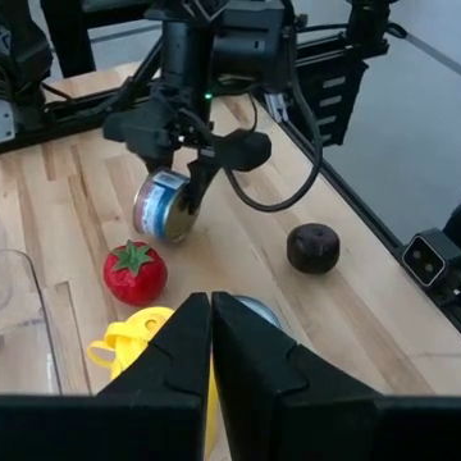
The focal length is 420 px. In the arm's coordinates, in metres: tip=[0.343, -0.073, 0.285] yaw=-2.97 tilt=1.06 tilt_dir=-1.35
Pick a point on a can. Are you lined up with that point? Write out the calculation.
Can: pixel (165, 204)
Spot straight below the gripper: below the image
Offset right in the image ~ -0.037 m
Offset up in the image ~ 0.261 m
Image right, in the arm's axes = (cos(yaw), sin(yaw)) = (cos(-2.97), sin(-2.97)) = (-0.985, -0.171)
Image up, in the arm's axes = (-sin(yaw), cos(yaw)) = (0.171, -0.985)
Move = offset right * image right + offset up * image up = -0.037 * (-0.985, -0.171) + 0.261 * (0.171, -0.985) = (0.081, -0.251) m
New position = tip + move = (0.343, -0.073) + (0.081, -0.251) = (0.424, -0.324) m
Length of the move = sqrt(0.081**2 + (-0.251)**2) = 0.264 m
Lined up (within 0.02 m)? 0.264 >= 0.02, so no
